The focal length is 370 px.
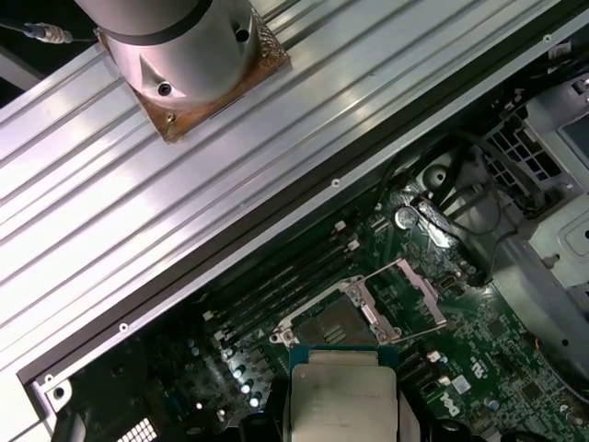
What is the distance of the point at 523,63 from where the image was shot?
0.20 metres

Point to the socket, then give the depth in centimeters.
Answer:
(327, 322), 32.8 centimeters

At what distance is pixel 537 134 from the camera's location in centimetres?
25.9

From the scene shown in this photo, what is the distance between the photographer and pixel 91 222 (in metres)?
0.38

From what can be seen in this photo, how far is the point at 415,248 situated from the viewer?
1.093 ft

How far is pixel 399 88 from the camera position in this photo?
1.231 feet

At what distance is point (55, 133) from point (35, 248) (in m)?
0.12

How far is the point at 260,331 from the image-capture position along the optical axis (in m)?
0.34

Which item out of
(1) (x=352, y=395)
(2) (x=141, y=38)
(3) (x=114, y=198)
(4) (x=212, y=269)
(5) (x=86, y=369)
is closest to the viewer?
(1) (x=352, y=395)

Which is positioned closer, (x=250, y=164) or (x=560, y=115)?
(x=560, y=115)

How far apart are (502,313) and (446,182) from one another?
0.419ft

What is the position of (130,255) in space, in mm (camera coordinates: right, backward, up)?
(-169, -374, -32)

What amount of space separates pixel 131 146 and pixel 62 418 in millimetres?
272

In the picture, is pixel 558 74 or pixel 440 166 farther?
pixel 440 166

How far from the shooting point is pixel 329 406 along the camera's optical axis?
151 millimetres

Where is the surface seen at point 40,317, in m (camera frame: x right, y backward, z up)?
(-0.263, -0.374, -0.095)

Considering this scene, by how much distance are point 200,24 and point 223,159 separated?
12.7 cm

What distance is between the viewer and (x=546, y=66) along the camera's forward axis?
0.25 metres
